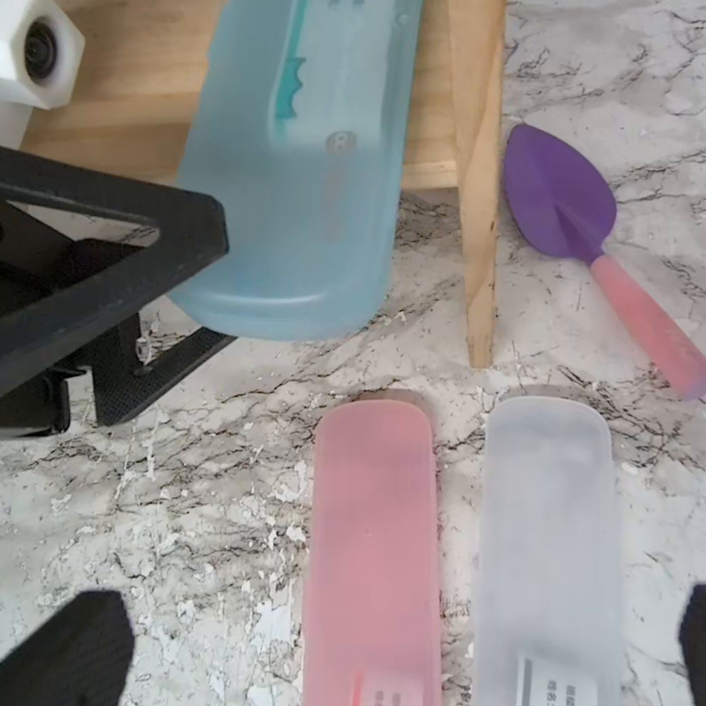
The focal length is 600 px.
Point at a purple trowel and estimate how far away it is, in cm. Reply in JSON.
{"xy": [565, 201], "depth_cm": 43.4}
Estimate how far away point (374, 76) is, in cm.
20.5
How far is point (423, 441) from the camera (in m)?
0.365
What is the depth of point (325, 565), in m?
0.346
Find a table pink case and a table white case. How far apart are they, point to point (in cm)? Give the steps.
Table pink case: pixel (370, 543), depth ≈ 34.3 cm
Table white case: pixel (548, 543), depth ≈ 33.7 cm
Offset in the image plane ≈ 10.1 cm
Depth offset = 34.3 - 33.7 = 0.6 cm
Total distance = √(offset in the image plane² + depth offset²) = √(10.1² + 0.6²) = 10.1 cm
